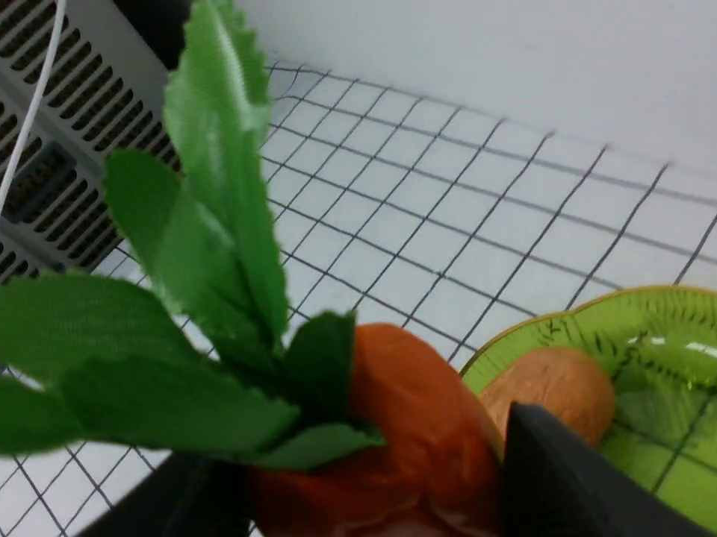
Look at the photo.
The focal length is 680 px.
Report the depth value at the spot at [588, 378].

Approx. 33.0 centimetres.

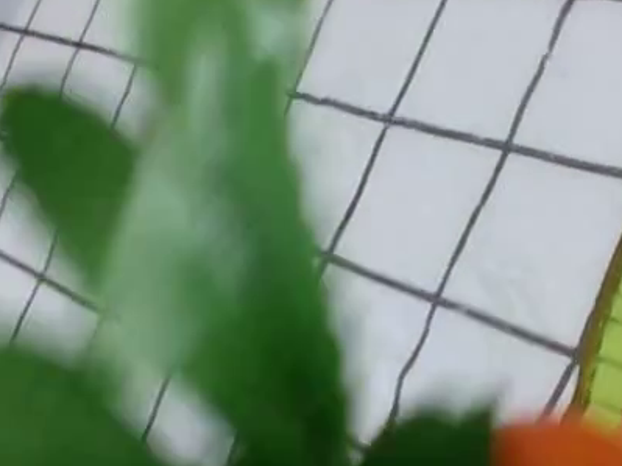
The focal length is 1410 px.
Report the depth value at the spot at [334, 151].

Approx. 38.0 centimetres.

